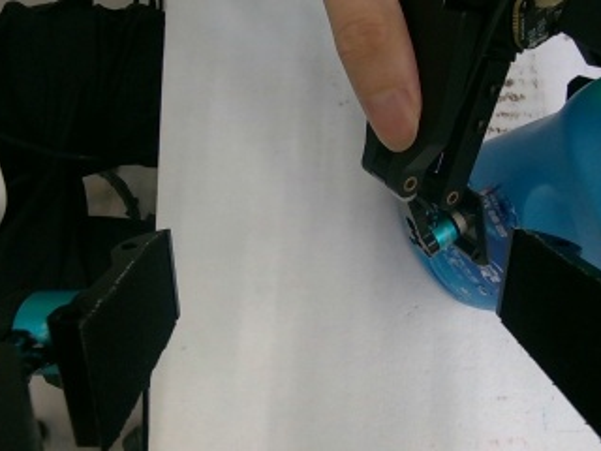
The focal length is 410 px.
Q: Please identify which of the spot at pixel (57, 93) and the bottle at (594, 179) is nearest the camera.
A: bottle at (594, 179)
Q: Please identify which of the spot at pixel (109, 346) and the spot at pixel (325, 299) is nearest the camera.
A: spot at pixel (109, 346)
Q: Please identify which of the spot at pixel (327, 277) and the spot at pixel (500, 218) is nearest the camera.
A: spot at pixel (500, 218)
